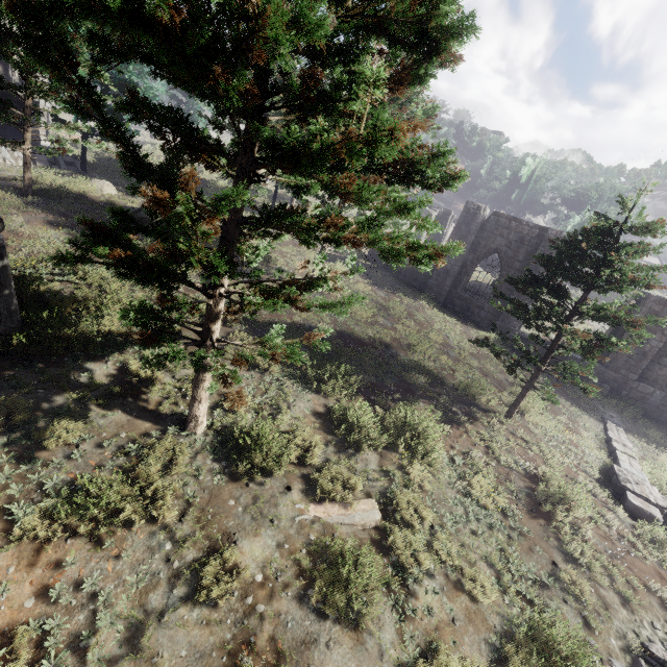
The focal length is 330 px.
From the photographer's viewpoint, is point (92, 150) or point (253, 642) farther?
point (92, 150)

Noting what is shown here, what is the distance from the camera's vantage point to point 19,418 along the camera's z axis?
19.6 ft

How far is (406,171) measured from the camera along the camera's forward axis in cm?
534

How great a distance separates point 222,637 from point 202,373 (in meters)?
4.12

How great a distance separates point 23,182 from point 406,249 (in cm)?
1903

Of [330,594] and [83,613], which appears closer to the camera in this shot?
[83,613]

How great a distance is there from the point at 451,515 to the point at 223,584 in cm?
507

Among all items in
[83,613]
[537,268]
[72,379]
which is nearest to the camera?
[83,613]

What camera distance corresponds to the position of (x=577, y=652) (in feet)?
19.5

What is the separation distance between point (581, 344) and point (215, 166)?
33.7ft

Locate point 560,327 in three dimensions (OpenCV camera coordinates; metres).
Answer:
(7.41, -0.19, 10.90)

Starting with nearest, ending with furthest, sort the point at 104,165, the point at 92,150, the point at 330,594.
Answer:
the point at 330,594
the point at 104,165
the point at 92,150

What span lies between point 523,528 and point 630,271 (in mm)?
7554

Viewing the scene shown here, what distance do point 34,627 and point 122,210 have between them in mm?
5641

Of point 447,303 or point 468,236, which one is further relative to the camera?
point 447,303

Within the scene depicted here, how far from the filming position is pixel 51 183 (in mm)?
17641

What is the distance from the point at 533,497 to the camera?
30.1 ft

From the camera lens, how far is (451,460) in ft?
31.1

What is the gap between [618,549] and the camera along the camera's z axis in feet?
27.2

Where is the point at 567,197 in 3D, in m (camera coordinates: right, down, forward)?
(35.67, -20.73, 50.84)

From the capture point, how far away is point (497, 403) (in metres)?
13.0

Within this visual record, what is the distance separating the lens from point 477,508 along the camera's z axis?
8.11 meters

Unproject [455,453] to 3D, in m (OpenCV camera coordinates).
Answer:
(3.61, 3.54, 9.82)
